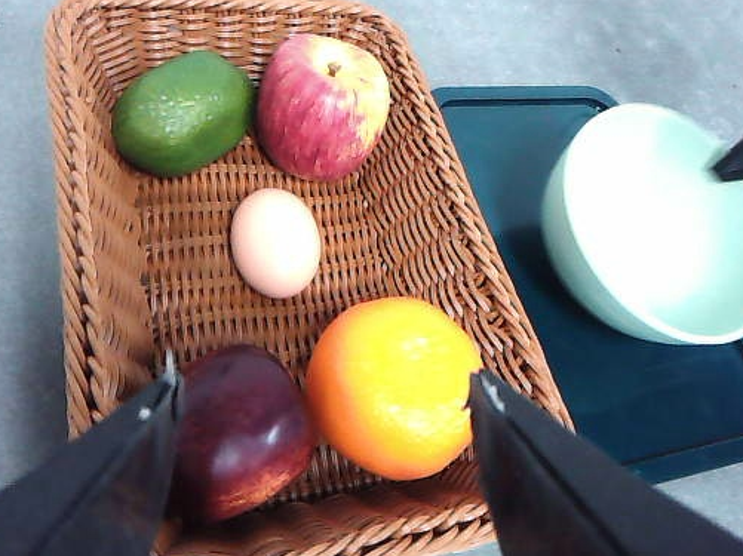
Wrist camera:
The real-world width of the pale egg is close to 4 cm.
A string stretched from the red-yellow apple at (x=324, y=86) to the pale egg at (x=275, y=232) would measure 8 cm.
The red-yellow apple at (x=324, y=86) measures 7 cm across.
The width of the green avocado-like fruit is 5 cm.
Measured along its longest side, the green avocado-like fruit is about 8 cm.
